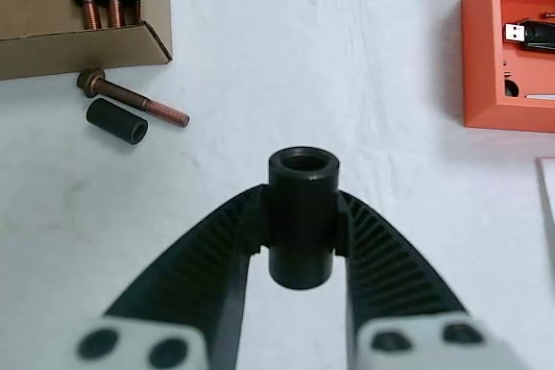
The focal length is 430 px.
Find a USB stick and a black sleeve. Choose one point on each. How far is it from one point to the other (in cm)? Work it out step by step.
USB stick: at (547, 34), depth ≈ 30.2 cm
Black sleeve: at (117, 121), depth ≈ 27.7 cm
Offset in the image plane ≈ 29.5 cm
Depth offset = 30.2 - 27.7 = 2.5 cm
Distance = √(offset in the image plane² + depth offset²) = √(29.5² + 2.5²) = 29.6 cm
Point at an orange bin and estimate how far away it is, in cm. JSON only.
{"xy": [476, 52], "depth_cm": 28.6}
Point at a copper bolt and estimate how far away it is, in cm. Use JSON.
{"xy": [139, 101], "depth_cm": 28.6}
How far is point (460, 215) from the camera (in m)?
0.282
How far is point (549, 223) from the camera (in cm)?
28.2
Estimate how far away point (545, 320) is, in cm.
26.7
